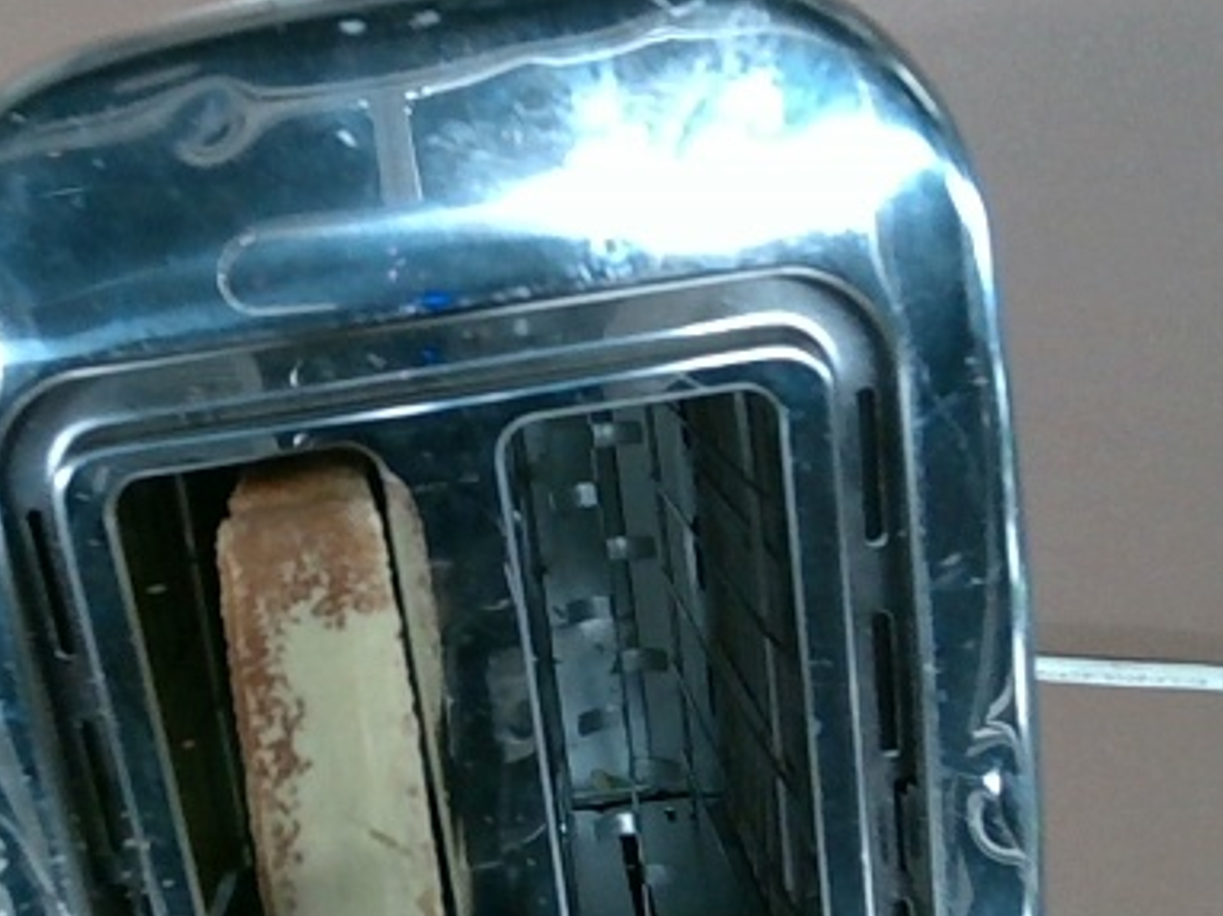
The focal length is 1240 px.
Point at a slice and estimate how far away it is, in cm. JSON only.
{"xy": [349, 802], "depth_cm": 14.3}
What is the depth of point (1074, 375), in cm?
33.5
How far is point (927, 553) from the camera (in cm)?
16.2
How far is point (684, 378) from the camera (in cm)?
15.6
